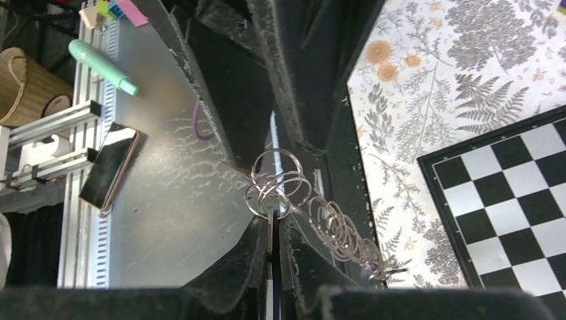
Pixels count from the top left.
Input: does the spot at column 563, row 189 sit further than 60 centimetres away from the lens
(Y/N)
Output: N.
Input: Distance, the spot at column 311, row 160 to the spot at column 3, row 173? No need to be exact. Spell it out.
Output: Sixty-nine centimetres.
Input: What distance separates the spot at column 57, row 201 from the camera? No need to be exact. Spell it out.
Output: Eighty-six centimetres.
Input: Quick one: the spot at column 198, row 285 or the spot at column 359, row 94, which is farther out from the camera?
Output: The spot at column 359, row 94.
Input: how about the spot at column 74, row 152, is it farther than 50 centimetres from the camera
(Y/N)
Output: Y.
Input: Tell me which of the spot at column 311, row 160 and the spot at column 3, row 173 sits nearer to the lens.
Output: The spot at column 311, row 160.
